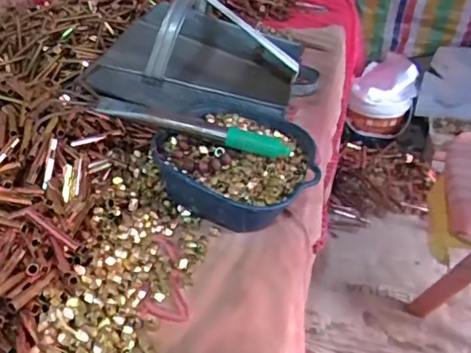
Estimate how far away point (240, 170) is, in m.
0.668
